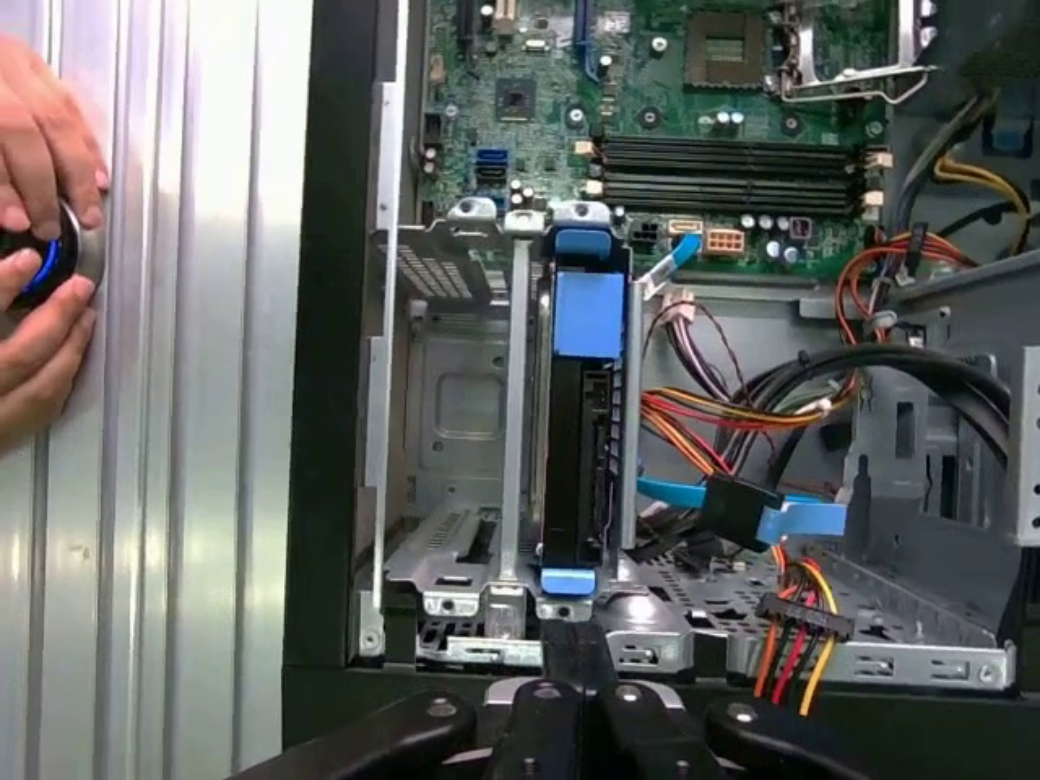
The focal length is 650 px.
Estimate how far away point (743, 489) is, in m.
0.144
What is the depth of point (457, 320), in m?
0.358
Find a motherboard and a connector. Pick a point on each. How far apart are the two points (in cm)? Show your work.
Motherboard: pixel (644, 106), depth ≈ 34.2 cm
Connector: pixel (774, 608), depth ≈ 18.2 cm
Difference in the image plane ≈ 21.6 cm
Depth difference = 34.2 - 18.2 = 16.0 cm
Straight-line distance = sqrt(difference in the image plane^2 + depth difference^2) = sqrt(21.6^2 + 16.0^2) = 26.9 cm
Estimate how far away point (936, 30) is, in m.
0.311
